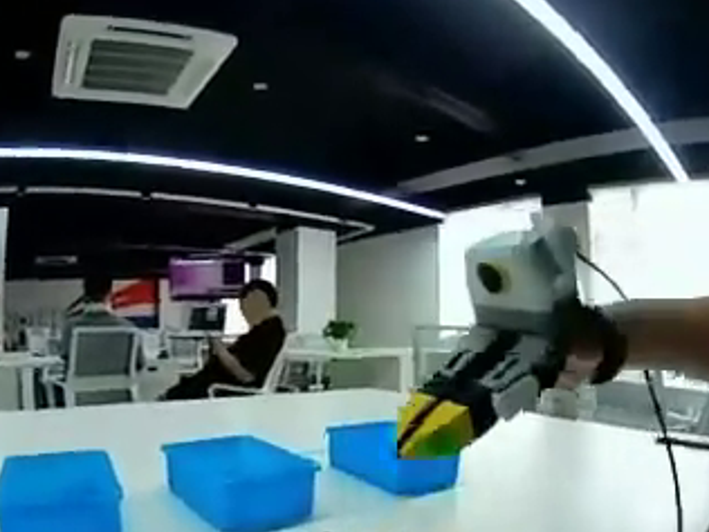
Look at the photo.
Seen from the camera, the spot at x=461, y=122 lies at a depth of 359.1 cm.
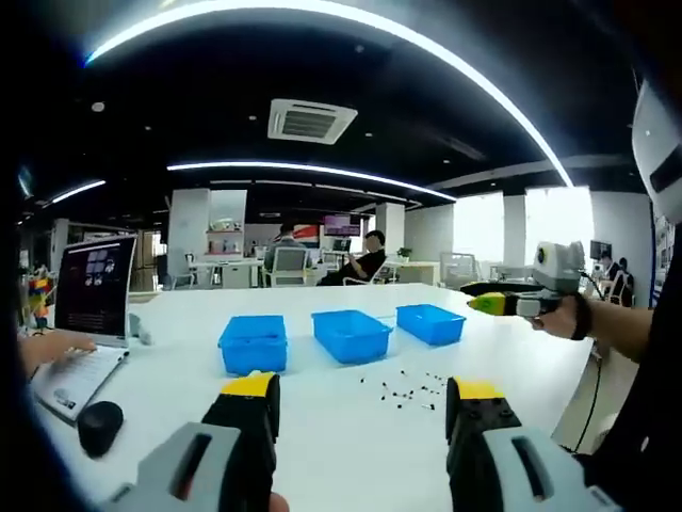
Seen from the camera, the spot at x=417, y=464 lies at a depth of 16.1 cm.
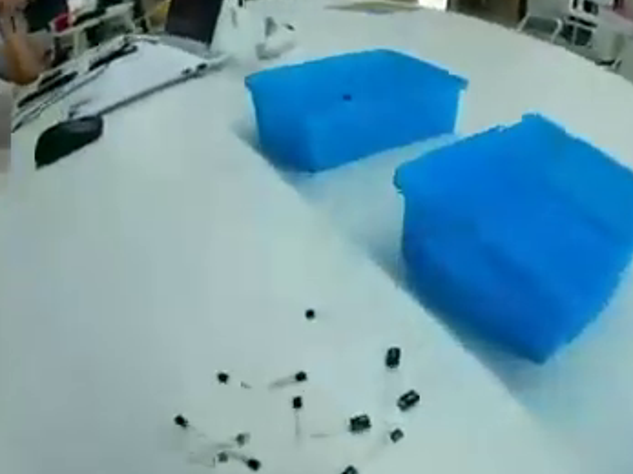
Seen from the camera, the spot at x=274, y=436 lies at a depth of 14.9 cm.
